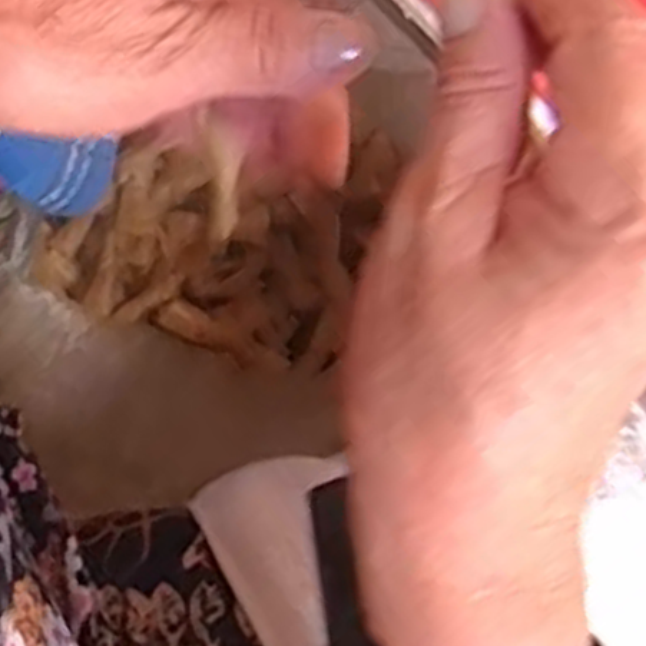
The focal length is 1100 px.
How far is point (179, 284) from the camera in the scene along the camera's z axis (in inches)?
22.80

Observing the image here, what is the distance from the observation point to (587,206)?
0.212 meters

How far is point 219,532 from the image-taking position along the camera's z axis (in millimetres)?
428

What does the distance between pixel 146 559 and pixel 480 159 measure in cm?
25.6

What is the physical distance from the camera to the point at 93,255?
0.568 m

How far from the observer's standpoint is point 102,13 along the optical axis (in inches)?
9.82

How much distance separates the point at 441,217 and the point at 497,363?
0.030 meters

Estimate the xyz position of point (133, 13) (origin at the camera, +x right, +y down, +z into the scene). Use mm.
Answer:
(-45, -74, 252)

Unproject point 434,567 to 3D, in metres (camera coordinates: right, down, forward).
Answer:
(0.022, 0.048, 0.236)

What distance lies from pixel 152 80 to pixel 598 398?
12.3 cm

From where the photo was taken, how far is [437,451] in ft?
0.744

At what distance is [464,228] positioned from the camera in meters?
0.223

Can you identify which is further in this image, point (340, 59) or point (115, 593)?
point (115, 593)

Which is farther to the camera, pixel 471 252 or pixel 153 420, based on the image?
pixel 153 420

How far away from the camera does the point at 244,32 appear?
0.877ft

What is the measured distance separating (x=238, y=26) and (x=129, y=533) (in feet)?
0.818

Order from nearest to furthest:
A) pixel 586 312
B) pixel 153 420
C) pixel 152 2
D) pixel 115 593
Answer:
pixel 586 312, pixel 152 2, pixel 115 593, pixel 153 420

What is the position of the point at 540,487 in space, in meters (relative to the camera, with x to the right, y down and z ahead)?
(0.043, 0.032, 0.234)

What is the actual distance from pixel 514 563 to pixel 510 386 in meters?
0.042

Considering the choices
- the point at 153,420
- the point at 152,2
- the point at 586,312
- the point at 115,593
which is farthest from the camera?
the point at 153,420

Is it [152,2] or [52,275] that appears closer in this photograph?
[152,2]

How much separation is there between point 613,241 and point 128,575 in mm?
274

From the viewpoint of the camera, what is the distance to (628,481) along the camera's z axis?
0.376 metres
